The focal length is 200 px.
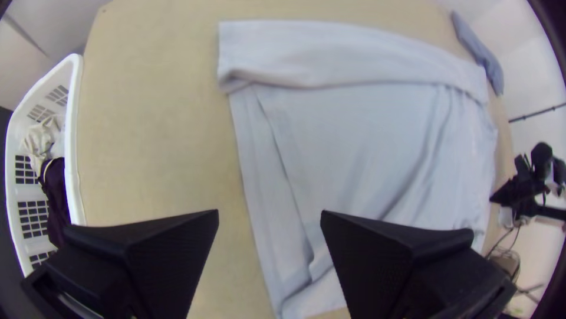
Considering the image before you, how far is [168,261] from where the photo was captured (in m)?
0.062

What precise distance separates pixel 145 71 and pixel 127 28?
122 millimetres

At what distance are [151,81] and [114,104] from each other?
6.4cm

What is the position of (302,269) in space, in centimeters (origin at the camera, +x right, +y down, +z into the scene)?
(3.9, 12.3, 21.2)

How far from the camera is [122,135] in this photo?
204 mm

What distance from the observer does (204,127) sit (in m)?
0.215

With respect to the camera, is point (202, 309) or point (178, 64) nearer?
point (202, 309)

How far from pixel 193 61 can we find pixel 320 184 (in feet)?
0.704

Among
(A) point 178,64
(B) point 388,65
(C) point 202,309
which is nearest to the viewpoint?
(C) point 202,309

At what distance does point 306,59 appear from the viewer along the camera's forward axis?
0.766ft

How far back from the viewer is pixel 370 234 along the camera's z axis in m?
0.064

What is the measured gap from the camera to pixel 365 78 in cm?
24.0

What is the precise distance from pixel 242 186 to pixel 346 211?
0.124 metres

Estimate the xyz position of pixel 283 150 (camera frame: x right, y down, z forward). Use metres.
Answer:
(0.016, -0.014, 0.220)

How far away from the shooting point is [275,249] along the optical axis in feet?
0.693

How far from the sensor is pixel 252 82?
225 mm

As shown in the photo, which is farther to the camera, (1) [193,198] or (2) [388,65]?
(2) [388,65]

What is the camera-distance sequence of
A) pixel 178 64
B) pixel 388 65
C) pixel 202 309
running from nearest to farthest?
1. pixel 202 309
2. pixel 178 64
3. pixel 388 65

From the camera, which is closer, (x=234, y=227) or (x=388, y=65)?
(x=234, y=227)

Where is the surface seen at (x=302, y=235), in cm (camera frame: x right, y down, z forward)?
(3.8, 8.0, 21.5)

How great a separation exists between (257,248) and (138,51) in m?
0.308

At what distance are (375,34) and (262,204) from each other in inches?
12.56

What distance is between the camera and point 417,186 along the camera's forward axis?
236 millimetres
